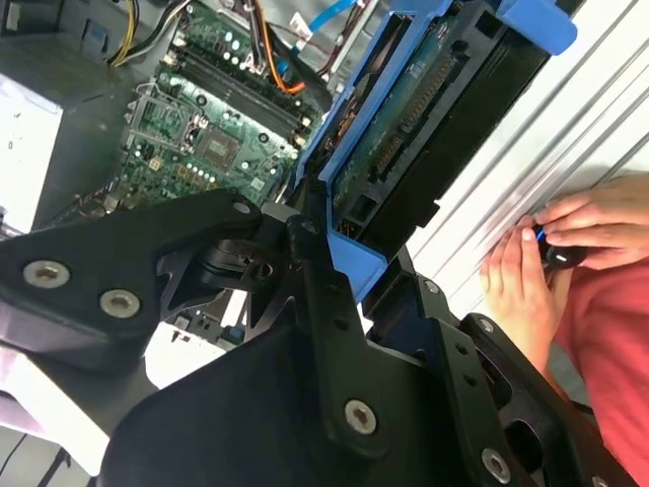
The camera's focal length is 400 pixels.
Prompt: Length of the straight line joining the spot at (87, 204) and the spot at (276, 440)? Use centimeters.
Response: 44.9 cm

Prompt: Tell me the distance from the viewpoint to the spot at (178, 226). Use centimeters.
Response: 9.1 cm

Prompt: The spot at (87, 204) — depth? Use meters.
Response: 0.431 m

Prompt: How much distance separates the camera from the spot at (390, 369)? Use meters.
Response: 0.084 m

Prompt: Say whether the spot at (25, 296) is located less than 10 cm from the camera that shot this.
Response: yes

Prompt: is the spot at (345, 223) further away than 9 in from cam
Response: no

